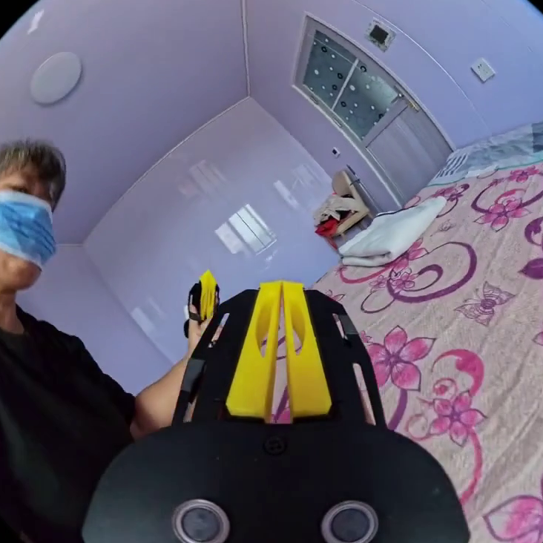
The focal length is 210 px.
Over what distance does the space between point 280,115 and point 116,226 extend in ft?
9.427

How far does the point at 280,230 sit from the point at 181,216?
1364mm

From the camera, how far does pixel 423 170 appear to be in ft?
4.388

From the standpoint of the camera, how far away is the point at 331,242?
2515 millimetres

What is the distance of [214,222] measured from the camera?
8.802 ft

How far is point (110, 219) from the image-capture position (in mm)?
2666

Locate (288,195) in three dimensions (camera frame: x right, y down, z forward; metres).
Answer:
(0.217, -1.009, 2.691)

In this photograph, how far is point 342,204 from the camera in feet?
7.315

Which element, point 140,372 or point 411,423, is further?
point 140,372

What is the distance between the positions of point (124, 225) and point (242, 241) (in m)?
1.835

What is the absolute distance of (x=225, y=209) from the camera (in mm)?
2683

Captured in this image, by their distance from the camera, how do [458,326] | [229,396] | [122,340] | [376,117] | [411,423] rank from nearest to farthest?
1. [229,396]
2. [411,423]
3. [458,326]
4. [376,117]
5. [122,340]

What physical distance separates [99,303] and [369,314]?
12.211 ft

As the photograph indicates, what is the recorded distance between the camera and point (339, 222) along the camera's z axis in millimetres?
2272

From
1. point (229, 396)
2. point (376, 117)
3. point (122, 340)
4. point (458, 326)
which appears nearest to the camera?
point (229, 396)

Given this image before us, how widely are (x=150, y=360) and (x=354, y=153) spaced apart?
378.3 cm

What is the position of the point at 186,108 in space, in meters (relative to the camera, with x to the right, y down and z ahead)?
(-1.104, -2.120, 2.142)

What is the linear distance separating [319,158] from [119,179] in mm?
2781

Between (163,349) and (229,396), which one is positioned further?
(163,349)

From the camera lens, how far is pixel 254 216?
8.818 feet

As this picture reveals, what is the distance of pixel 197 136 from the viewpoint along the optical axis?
2.651 meters

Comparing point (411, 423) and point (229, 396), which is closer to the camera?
point (229, 396)

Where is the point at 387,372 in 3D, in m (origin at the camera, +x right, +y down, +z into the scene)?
(0.170, 0.146, 0.257)
